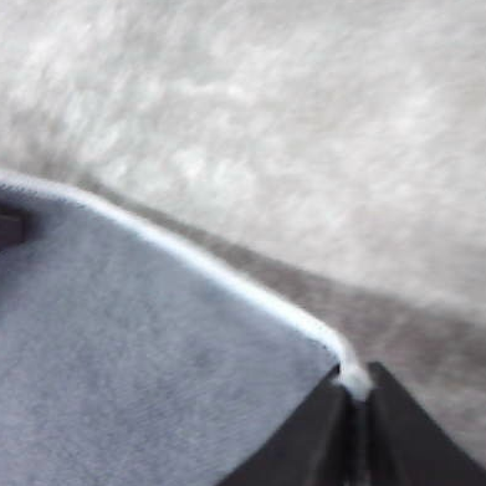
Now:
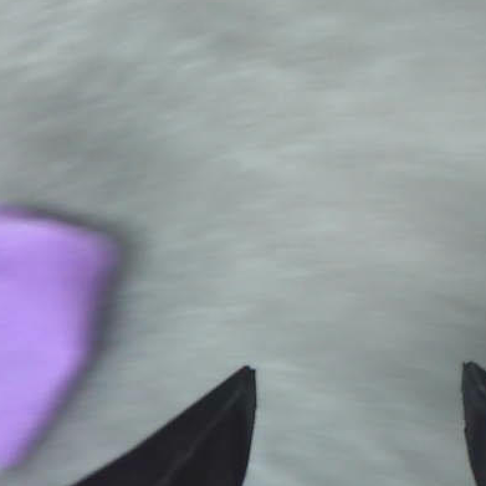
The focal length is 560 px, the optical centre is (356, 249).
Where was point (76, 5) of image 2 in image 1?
[17, 95]
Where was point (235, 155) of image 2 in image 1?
[164, 352]
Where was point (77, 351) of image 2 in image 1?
out of view
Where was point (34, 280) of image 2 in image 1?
out of view
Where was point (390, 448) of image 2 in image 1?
out of view
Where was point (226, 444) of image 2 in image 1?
on the gripper
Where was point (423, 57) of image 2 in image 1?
out of view
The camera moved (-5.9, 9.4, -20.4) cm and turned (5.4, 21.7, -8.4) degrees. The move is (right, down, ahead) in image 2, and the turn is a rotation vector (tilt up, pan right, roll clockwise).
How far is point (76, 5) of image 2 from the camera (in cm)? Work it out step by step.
Match in image 1: (17, 95)
Lens distortion: small
Corrected for the turn = (17, 95) rotated by (-5.4, -21.7, 8.4) degrees = (-323, 19)
Disparity in x = -323 − 76 = -399 px
Pixels from centre = -323 − 356 = -679 px
Depth = (focal length × move right − pixels from centre × move ahead) ÷ disparity = (560 × (-5.9) − (-679) × (-20.4)) ÷ (-399) = (-3304 − 13851.6) ÷ (-399) = -17155.6 ÷ (-399) = 43.0 cm
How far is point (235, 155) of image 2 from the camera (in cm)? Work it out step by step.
Match in image 1: (164, 352)
Lens distortion: small
Corrected for the turn = (164, 352) rotated by (-5.4, -21.7, 8.4) degrees = (-156, 386)
Disparity in x = -156 − 235 = -391 px
Pixels from centre = -156 − 356 = -512 px
Depth = (focal length × move right − pixels from centre × move ahead) ÷ disparity = (560 × (-5.9) − (-512) × (-20.4)) ÷ (-391) = (-3304 − 10444.8) ÷ (-391) = -13748.8 ÷ (-391) = 35.2 cm
